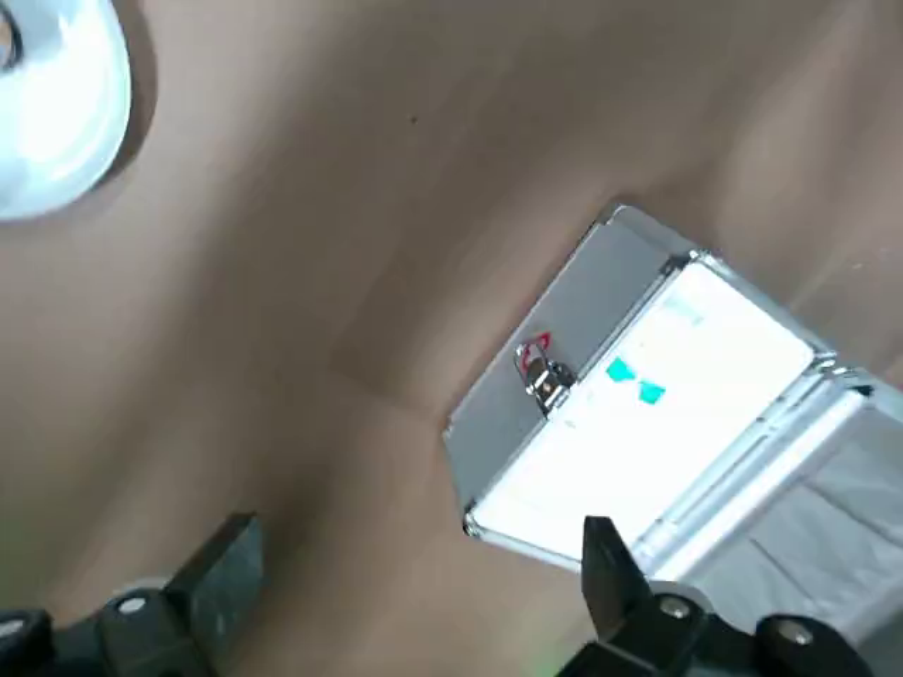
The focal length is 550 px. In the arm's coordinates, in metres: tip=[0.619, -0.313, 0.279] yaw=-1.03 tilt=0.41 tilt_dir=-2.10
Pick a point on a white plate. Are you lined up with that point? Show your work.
White plate: at (67, 92)
Going straight down, the gripper lands at: (368, 241)
Error right in the image ≈ -0.168 m
Error up in the image ≈ 0.105 m
Image right, in the arm's axes = (cos(yaw), sin(yaw)) = (cos(-1.03), sin(-1.03)) = (0.515, -0.857)
Image up, in the arm's axes = (-sin(yaw), cos(yaw)) = (0.857, 0.515)
Move = error right · image right + error up · image up = -0.168 · (0.515, -0.857) + 0.105 · (0.857, 0.515) = (0.003, 0.198) m
New position = tip + move = (0.619, -0.313) + (0.003, 0.198) = (0.622, -0.115) m
Length of the move = √(0.003² + 0.198²) = 0.198 m
Lined up (within 0.02 m)? 0.198 ≥ 0.02, so no
